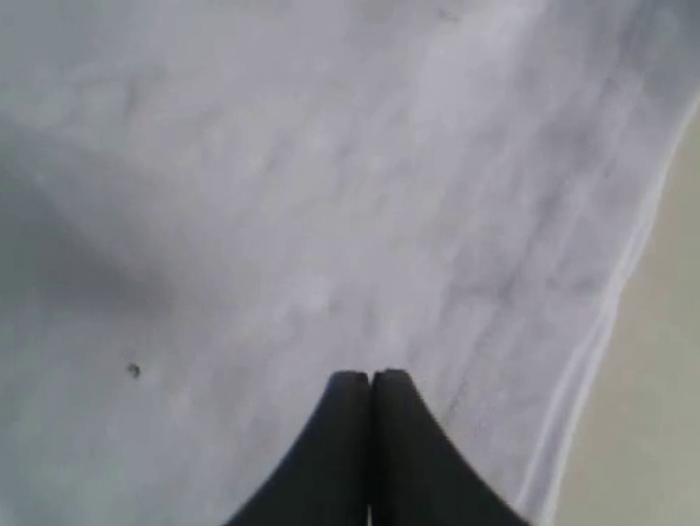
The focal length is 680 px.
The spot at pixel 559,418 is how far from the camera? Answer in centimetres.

approximately 17.3 centimetres

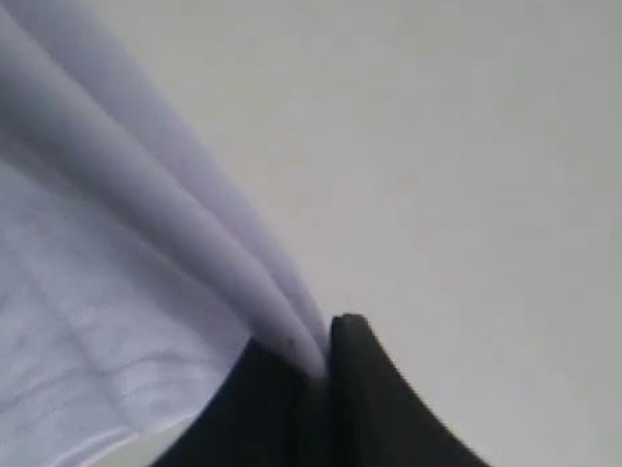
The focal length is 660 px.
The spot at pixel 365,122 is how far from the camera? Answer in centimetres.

approximately 26.4 centimetres

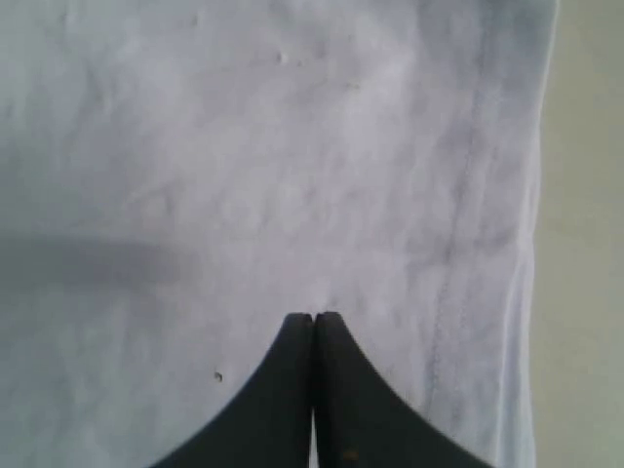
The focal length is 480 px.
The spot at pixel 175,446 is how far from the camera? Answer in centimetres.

approximately 16.8 centimetres

